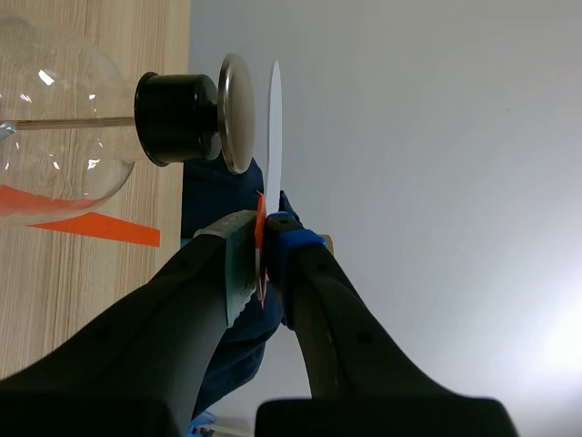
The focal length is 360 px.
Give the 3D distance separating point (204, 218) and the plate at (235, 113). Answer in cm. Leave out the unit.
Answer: 40.6
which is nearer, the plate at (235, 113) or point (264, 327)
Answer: plate at (235, 113)
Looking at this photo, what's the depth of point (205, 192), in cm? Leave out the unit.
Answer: 52.7
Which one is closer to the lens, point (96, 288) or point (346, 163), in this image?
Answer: point (96, 288)
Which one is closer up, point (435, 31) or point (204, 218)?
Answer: point (204, 218)
